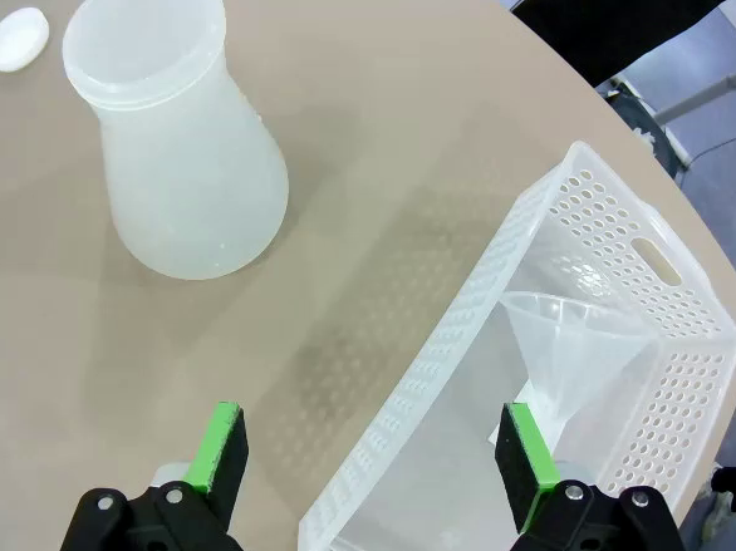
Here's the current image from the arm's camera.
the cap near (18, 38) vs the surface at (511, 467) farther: cap near (18, 38)
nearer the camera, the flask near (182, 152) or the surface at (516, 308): flask near (182, 152)
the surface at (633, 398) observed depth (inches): 12.3
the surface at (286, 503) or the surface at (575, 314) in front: surface at (286, 503)
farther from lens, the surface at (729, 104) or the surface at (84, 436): surface at (729, 104)
